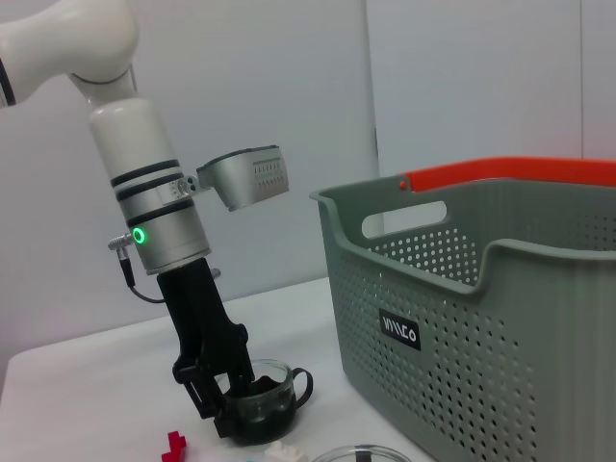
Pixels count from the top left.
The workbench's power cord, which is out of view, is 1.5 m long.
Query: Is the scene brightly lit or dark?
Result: The scene is brightly lit.
Query: How far into the scene is the cup at (265, 402), counting from the camera (cm)? Roughly is fine.
Result: ~52 cm
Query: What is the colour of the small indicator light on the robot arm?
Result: The indicator light is green.
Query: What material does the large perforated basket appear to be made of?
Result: Moulded plastic
Query: Find the distance between the surface at (136, 320) and the cup at (265, 402). Give it in cm. Roughly is fine.
Result: ~41 cm
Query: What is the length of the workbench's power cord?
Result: 1.5 m
